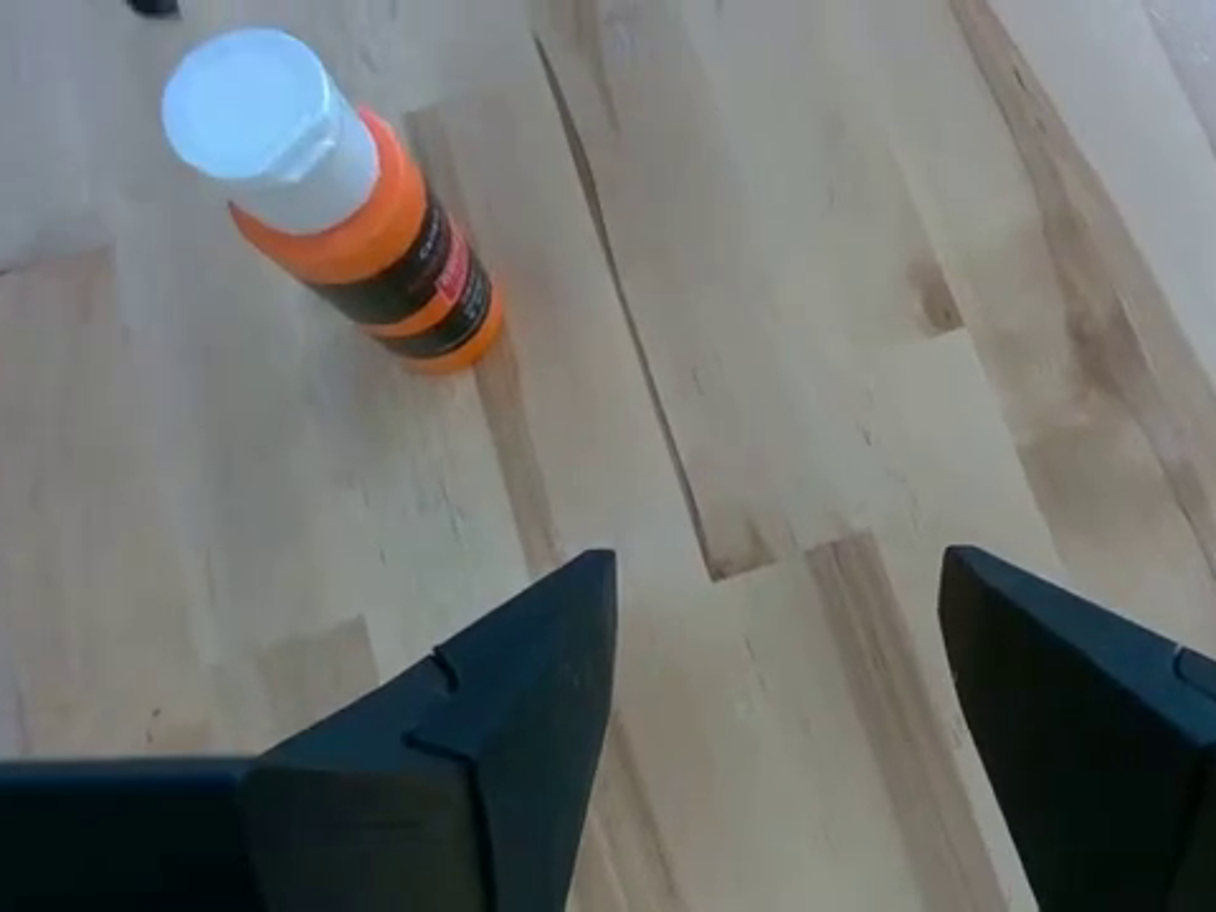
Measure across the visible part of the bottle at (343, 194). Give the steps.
Physical size ≈ 3.1 cm
Edge pixels: (278, 263), (396, 141)
Size in the image = √((396 − 278)² + (263 − 141)²) = 170 px
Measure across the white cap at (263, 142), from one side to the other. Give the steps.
Physical size ≈ 2.4 cm
Edge pixels: (225, 188), (323, 72)
Size in the image = √((323 − 225)² + (188 − 72)²) = 152 px
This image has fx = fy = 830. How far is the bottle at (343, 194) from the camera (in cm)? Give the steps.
Depth = focal length × physical size ÷ size in the image = 830 × 3.1 ÷ 170 = 15.1 cm
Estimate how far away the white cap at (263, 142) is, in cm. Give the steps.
Depth = focal length × physical size ÷ size in the image = 830 × 2.4 ÷ 152 = 13.1 cm
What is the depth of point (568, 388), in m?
0.22
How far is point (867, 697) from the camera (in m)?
0.21
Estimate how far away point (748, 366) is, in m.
0.22
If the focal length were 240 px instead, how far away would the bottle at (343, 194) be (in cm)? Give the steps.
Depth = focal length × physical size ÷ size in the image = 240 × 3.1 ÷ 170 = 4.4 cm
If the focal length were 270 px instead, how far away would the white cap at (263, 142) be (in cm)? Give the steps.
Depth = focal length × physical size ÷ size in the image = 270 × 2.4 ÷ 152 = 4.3 cm
